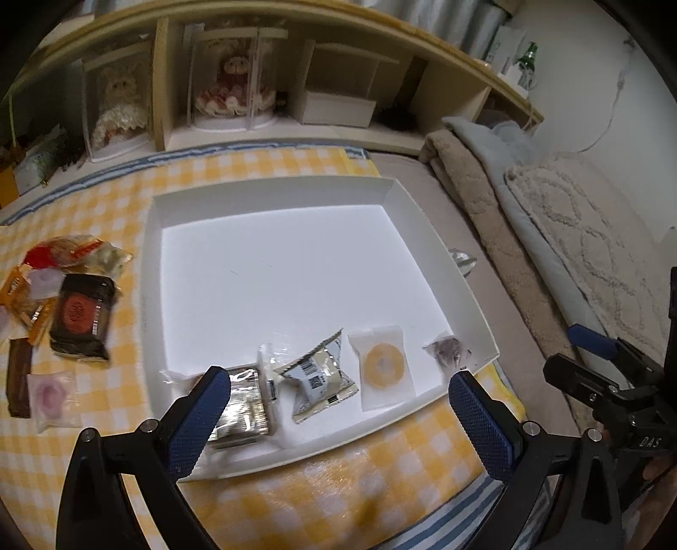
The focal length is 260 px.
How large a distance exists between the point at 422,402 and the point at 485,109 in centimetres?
80.5

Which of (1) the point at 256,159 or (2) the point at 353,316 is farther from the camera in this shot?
(1) the point at 256,159

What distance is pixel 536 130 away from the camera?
545 mm

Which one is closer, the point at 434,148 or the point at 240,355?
the point at 240,355

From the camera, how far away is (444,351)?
0.924 feet

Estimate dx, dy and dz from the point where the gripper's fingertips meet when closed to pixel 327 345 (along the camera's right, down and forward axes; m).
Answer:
(-0.008, 0.007, 0.091)

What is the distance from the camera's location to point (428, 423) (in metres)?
0.231

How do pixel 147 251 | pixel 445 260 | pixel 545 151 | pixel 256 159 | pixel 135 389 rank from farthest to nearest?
pixel 545 151, pixel 256 159, pixel 445 260, pixel 147 251, pixel 135 389

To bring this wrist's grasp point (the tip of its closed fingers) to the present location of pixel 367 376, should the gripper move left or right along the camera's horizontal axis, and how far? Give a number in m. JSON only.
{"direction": "right", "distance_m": 0.027}

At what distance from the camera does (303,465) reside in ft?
0.611

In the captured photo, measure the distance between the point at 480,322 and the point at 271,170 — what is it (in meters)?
0.334

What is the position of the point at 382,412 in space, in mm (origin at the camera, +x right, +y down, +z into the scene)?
(40, 107, 229)

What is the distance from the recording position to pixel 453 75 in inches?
19.57

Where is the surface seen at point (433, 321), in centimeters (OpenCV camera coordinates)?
(10.9, 3.1, 30.0)

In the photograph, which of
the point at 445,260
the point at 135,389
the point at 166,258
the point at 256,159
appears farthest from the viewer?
the point at 256,159

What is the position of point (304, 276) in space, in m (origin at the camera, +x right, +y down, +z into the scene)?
(-0.035, -0.019, 0.281)

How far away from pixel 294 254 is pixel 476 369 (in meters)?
0.231

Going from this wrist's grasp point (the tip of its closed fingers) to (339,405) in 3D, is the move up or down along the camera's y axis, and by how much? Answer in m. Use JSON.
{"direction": "down", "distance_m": 0.061}

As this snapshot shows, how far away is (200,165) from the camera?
1.037ft

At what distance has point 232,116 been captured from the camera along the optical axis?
0.388m

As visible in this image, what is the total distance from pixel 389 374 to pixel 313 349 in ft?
0.258

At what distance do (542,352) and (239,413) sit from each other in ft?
1.521

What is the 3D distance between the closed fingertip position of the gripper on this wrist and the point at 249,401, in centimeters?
8.8

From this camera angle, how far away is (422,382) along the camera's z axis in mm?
255

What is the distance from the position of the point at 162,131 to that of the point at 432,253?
1.451 ft

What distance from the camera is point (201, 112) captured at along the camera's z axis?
37.3 centimetres
